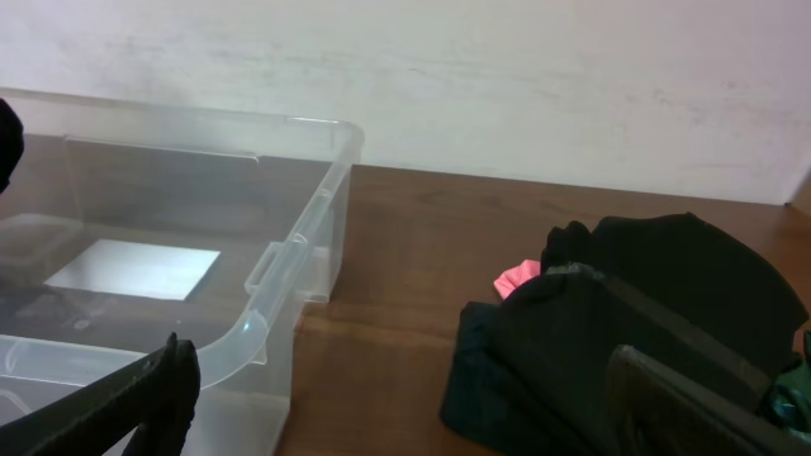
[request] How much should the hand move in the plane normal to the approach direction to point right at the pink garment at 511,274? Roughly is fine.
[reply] Move 9 cm to the right and 12 cm down.
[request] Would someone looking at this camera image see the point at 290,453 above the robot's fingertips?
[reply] No.
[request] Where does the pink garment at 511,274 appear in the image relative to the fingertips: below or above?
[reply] The pink garment at 511,274 appears above the fingertips in the image.
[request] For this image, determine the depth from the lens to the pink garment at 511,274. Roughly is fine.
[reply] 36 cm from the camera.
